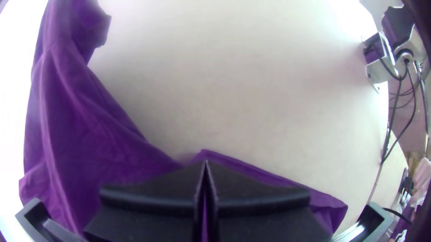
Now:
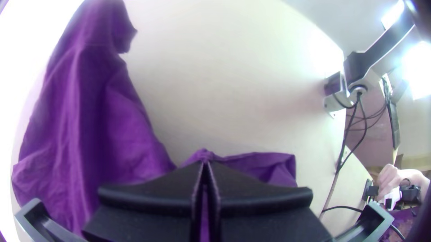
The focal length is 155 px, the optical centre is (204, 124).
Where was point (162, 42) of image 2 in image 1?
[152, 12]
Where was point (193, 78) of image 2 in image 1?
[194, 46]
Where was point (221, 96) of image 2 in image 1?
[236, 65]
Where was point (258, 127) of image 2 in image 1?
[293, 105]
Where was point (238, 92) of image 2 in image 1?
[259, 57]
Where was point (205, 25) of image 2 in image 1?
out of view
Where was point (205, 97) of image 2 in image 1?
[213, 69]
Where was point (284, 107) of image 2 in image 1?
[324, 77]
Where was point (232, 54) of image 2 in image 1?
[245, 12]
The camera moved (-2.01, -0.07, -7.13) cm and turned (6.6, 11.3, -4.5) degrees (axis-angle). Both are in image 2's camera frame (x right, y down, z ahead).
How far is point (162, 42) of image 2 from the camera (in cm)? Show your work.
In image 1: (152, 12)
Lens distortion: too large to triangulate
Estimated depth: about 24.2 cm
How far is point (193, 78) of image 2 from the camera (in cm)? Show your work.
In image 1: (194, 46)
Lens distortion: too large to triangulate
Estimated depth: about 23.7 cm
